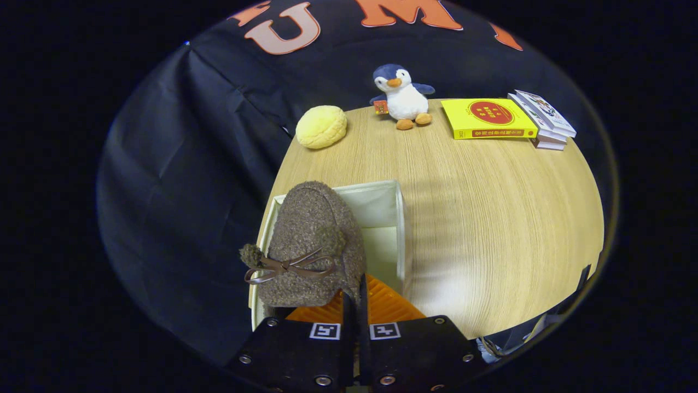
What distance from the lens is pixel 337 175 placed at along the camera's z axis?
0.483 metres

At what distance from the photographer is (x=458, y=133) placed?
37.6cm

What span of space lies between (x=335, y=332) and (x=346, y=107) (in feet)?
2.899

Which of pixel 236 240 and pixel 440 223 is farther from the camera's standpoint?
pixel 236 240

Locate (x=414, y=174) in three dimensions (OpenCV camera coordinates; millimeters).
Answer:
(152, -59, 395)

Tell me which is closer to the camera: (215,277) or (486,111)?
(486,111)

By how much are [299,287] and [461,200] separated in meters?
0.349

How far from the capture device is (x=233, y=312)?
473 mm

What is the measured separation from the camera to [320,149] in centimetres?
57.3

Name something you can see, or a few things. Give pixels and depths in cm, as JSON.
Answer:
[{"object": "yellow book", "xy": [488, 118], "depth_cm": 33.0}, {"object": "penguin toy", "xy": [402, 98], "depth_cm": 41.0}, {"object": "fuzzy brown shoe", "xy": [313, 245], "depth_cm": 12.8}, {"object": "open storage box", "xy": [400, 229], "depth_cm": 16.7}]

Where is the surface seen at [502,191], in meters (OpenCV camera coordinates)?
(0.335, -0.018, 0.285)

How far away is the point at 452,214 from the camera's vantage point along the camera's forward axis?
31.4cm

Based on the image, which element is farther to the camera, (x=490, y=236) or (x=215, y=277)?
(x=215, y=277)

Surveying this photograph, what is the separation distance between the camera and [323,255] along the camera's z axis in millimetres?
121

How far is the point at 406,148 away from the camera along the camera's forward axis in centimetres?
44.5

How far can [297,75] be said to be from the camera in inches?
24.37

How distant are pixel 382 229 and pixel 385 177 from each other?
16.3 cm

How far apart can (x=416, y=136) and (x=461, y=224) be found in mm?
300
